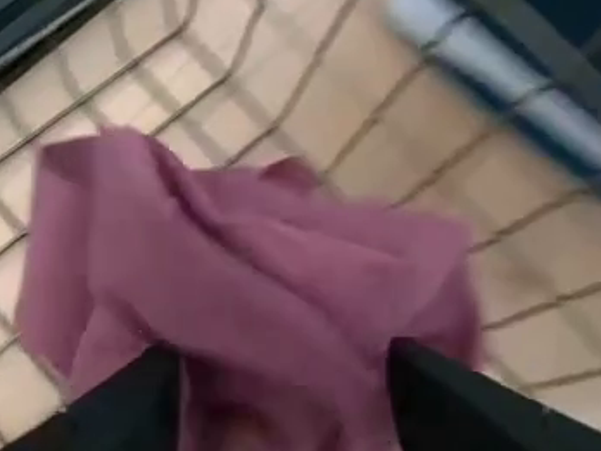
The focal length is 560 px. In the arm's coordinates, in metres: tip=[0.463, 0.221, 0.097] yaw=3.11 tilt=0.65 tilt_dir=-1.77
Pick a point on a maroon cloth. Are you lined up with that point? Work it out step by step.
Maroon cloth: pixel (251, 317)
Going straight down, the gripper lands at: (280, 357)
Error right in the image: about -0.007 m
Error up in the image: about 0.005 m
Image right, in the arm's axes = (cos(yaw), sin(yaw)) = (cos(3.11), sin(3.11)) = (-1.000, 0.032)
Image up, in the arm's axes = (-sin(yaw), cos(yaw)) = (-0.032, -1.000)
Move = error right * image right + error up * image up = -0.007 * (-1.000, 0.032) + 0.005 * (-0.032, -1.000) = (0.007, -0.005) m
Goal = tip + move = (0.463, 0.221) + (0.007, -0.005) = (0.470, 0.216) m
Length of the move = sqrt(0.007^2 + (-0.005)^2) = 0.009 m
Lined up (within 0.02 m)? 0.009 < 0.02, so yes
